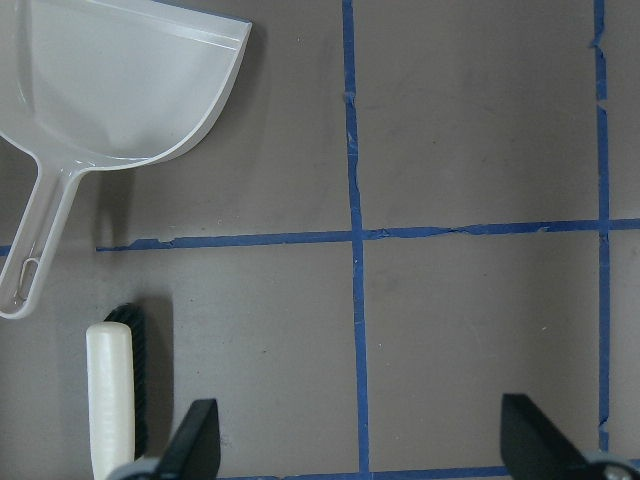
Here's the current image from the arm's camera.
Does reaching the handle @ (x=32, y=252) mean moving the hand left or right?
left
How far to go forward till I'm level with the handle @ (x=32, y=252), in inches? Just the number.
8
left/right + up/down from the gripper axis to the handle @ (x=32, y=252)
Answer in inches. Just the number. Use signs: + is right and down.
-10, -1
